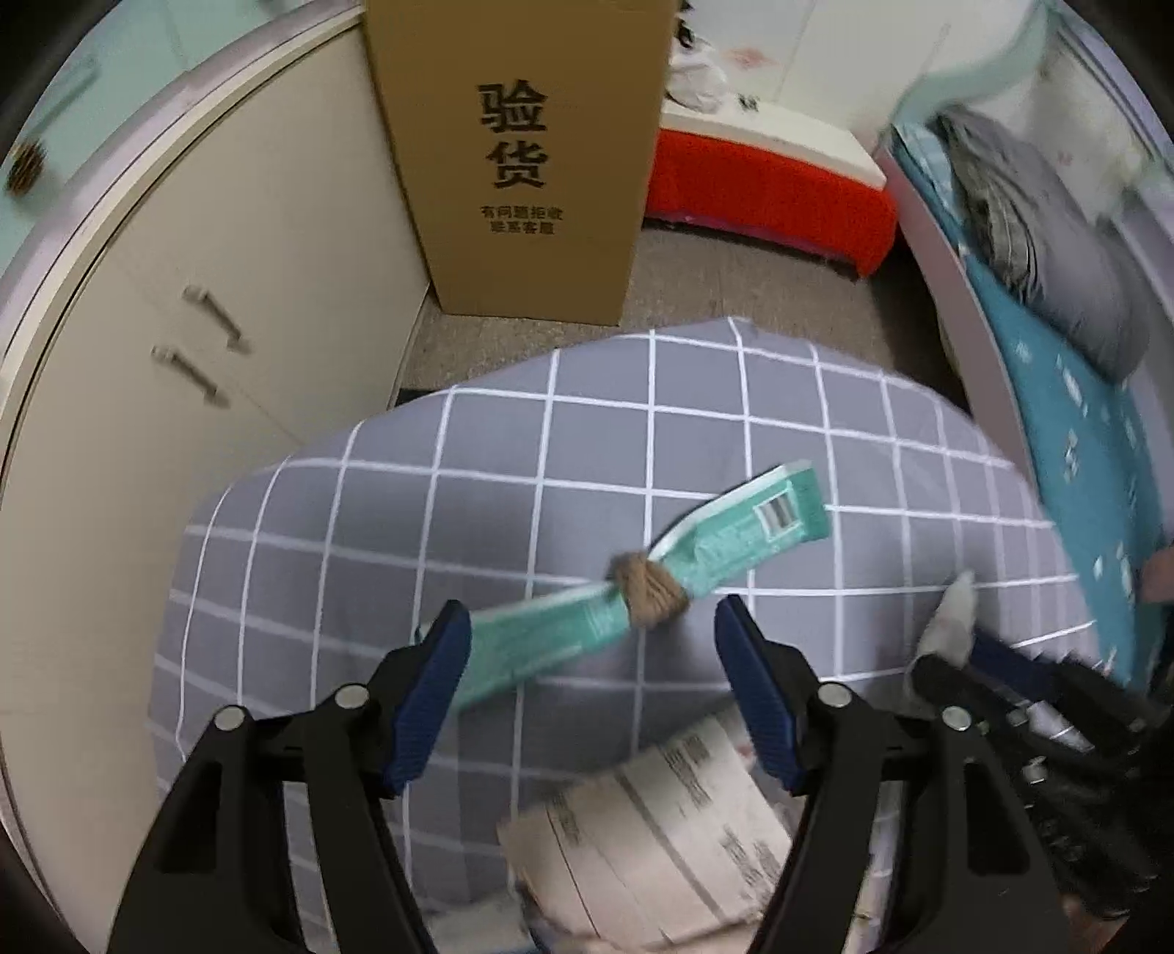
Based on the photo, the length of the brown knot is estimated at 1 inch.
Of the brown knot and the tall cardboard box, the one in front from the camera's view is the brown knot.
